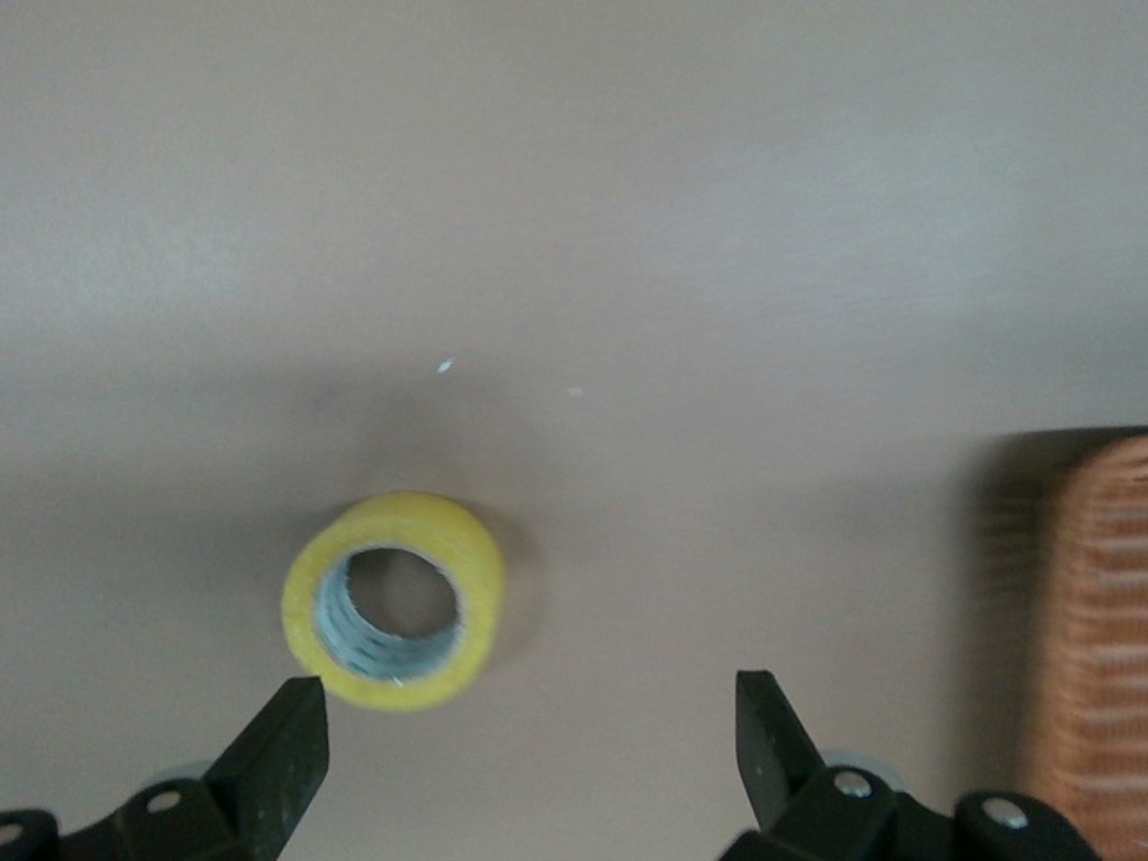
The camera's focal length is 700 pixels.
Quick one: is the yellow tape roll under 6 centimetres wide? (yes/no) no
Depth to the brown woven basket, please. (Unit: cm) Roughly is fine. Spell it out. thirty-five centimetres
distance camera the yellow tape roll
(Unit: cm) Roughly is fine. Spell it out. thirty-seven centimetres
